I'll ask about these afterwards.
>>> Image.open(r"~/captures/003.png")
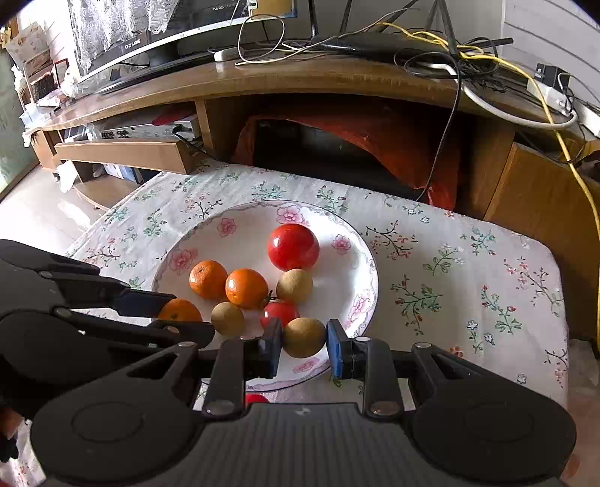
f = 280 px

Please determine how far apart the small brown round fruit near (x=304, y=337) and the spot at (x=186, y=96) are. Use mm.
352
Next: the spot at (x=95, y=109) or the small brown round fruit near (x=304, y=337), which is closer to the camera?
small brown round fruit near (x=304, y=337)
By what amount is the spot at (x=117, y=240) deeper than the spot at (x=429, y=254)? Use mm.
45
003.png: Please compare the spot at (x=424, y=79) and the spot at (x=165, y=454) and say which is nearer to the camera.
spot at (x=165, y=454)
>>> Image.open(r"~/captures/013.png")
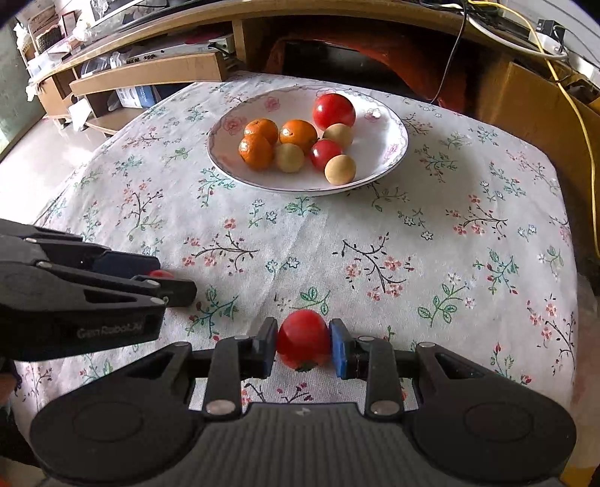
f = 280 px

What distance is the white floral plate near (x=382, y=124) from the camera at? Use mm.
253
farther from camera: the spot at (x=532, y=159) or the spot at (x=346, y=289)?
spot at (x=532, y=159)
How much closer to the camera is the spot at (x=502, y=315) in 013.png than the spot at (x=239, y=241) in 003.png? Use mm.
110
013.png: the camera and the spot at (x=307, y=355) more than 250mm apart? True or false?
False
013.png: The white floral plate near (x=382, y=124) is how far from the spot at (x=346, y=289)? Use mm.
179
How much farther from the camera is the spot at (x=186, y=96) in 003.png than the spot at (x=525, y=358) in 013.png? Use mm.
168
